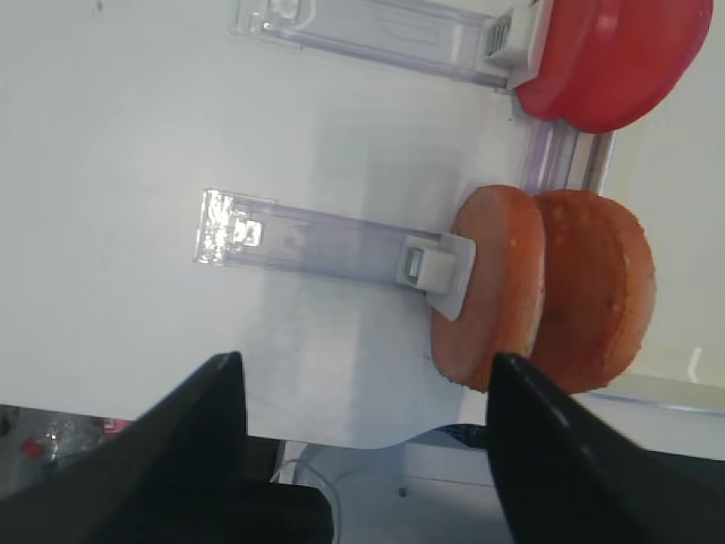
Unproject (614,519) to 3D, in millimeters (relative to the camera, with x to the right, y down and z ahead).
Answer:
(30, 33, 67)

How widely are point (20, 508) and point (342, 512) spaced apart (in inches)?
21.43

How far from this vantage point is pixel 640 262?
0.223 m

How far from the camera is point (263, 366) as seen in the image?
0.997 ft

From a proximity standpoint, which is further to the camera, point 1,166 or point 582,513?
point 1,166

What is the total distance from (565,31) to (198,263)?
0.681 ft

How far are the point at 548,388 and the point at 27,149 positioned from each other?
274 millimetres

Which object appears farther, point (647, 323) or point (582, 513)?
point (647, 323)

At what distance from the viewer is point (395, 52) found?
0.952 ft

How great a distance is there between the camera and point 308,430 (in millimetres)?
313

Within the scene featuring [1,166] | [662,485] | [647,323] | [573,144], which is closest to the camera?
[662,485]

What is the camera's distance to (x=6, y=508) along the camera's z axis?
63 millimetres

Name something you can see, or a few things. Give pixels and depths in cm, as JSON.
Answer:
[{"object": "bun halves", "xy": [552, 287], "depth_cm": 25.4}]

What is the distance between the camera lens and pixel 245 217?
29.1cm

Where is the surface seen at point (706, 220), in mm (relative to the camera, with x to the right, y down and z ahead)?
(198, -15, 323)

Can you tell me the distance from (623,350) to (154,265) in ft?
0.738

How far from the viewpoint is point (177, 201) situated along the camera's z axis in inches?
11.27

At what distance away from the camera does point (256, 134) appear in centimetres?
28.7
